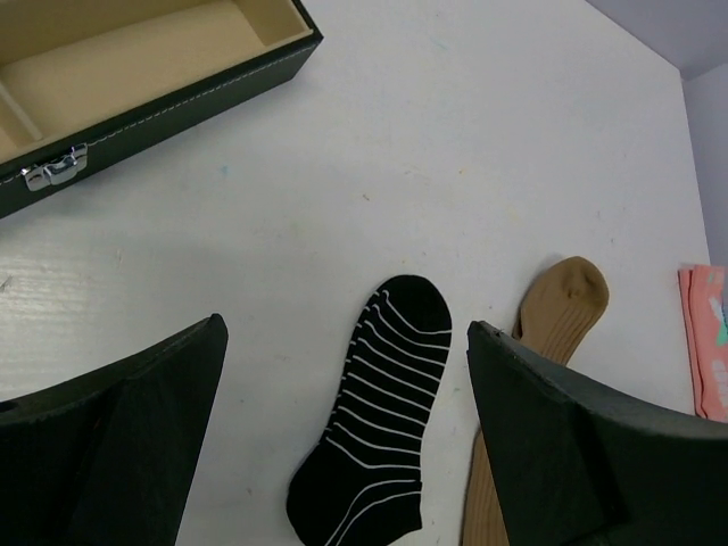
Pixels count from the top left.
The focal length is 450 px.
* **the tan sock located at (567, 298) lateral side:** Right.
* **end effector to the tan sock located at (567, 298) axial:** 17.0 cm.
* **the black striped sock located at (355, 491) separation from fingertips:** 17.8 cm.
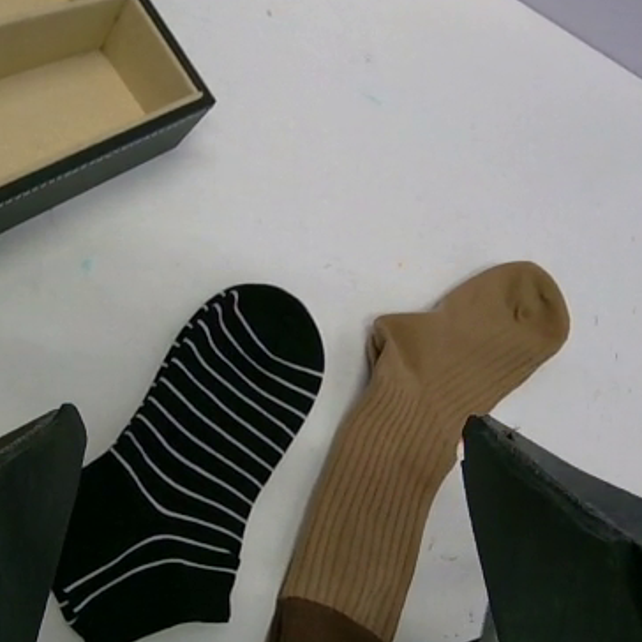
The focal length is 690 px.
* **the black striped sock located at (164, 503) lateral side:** Left.
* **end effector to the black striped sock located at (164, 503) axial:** 6.5 cm.
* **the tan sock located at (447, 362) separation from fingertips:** 30.9 cm.
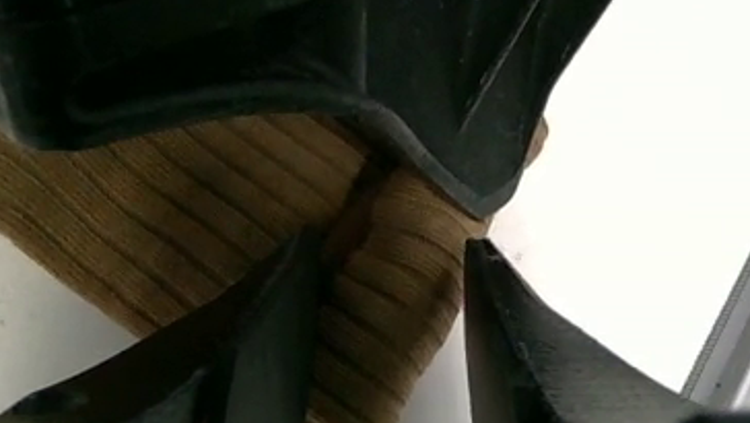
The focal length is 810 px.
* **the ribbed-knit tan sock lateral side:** Left.
